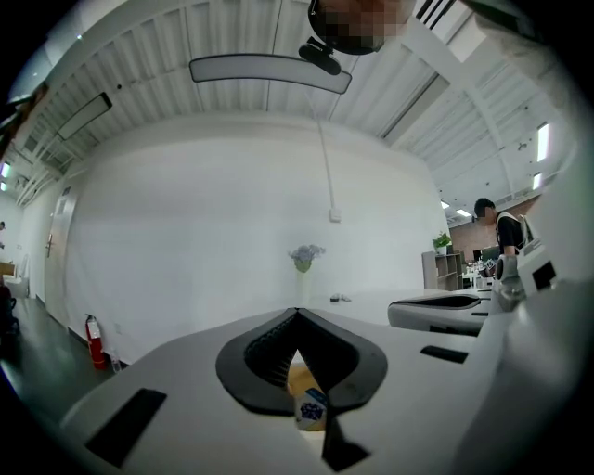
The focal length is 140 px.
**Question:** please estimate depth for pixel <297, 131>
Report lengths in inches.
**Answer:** 47.9 in or so.

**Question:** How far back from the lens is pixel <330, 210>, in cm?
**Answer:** 103.7 cm.

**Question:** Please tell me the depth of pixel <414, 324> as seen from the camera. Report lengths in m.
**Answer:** 0.087 m or so.

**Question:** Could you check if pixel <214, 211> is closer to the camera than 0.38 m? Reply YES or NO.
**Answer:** NO

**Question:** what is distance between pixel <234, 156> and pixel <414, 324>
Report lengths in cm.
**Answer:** About 134.2 cm.

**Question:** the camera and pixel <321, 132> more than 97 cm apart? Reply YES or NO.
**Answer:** YES

